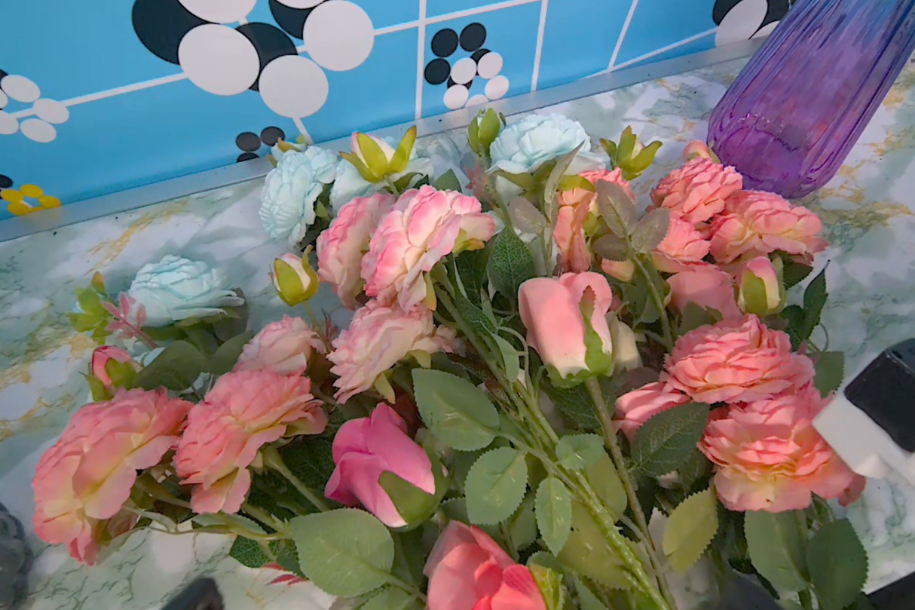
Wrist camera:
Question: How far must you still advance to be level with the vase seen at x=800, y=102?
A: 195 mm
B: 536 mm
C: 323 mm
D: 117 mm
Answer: C

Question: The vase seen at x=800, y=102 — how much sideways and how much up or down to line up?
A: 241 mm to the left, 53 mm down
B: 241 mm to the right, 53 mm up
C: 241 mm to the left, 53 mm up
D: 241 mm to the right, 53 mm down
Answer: B

